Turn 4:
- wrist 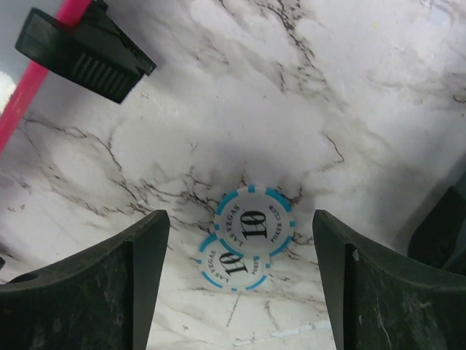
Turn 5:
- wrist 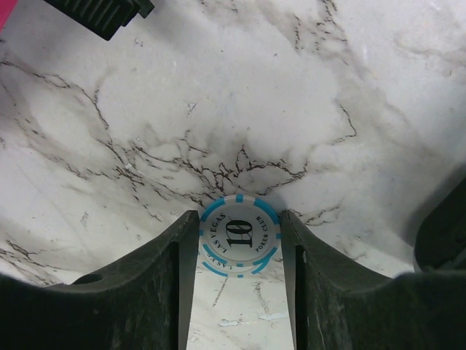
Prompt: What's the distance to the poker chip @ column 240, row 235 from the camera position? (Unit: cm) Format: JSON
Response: {"answer_cm": 15.8}

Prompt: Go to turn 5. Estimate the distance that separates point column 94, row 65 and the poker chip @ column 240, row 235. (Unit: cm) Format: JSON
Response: {"answer_cm": 9.9}

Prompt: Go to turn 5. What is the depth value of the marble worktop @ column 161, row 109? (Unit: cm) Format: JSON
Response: {"answer_cm": 13.6}

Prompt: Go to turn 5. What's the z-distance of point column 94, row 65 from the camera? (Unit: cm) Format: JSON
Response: {"answer_cm": 13.1}

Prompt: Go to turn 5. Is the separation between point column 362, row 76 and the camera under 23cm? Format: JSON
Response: {"answer": true}

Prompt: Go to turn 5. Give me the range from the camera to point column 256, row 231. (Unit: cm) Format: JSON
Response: {"answer_cm": 15.6}

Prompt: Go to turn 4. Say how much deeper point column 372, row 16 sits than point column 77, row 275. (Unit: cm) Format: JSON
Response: {"answer_cm": 3.9}

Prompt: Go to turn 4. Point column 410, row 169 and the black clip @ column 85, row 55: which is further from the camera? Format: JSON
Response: {"answer": "point column 410, row 169"}

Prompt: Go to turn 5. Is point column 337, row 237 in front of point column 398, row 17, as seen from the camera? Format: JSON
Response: {"answer": false}

